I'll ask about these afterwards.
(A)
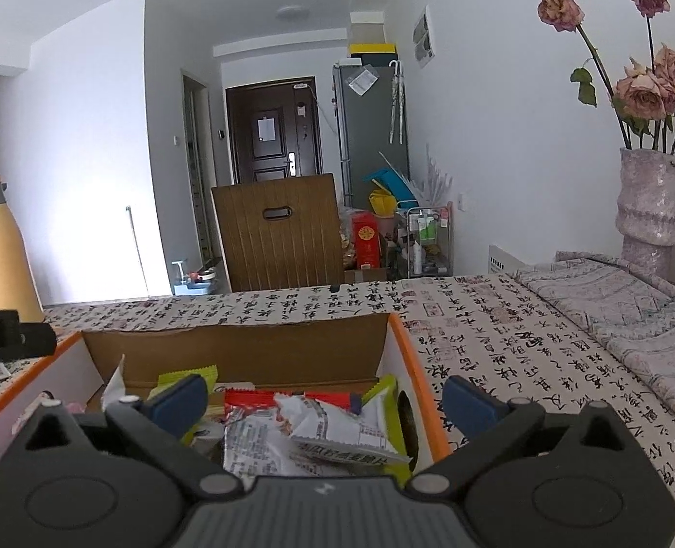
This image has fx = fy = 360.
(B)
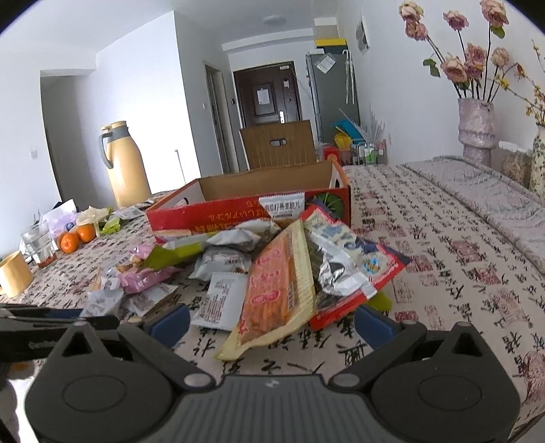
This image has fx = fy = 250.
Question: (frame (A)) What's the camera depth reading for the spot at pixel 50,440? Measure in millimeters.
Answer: 59

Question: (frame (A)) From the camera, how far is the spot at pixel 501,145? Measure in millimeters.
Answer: 1206

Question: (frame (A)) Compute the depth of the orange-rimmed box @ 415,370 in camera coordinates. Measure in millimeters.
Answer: 216

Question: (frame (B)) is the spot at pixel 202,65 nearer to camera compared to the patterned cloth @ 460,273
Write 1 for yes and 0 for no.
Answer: 0

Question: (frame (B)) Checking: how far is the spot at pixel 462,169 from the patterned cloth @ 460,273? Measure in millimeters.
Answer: 523

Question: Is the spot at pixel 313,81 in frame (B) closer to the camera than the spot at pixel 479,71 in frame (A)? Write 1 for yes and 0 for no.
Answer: 0

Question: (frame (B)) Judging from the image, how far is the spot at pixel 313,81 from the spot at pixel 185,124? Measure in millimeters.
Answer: 1632

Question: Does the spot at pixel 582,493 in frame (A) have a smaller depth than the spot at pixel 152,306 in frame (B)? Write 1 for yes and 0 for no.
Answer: 1

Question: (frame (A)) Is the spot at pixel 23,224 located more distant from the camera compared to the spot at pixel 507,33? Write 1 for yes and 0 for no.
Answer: 1

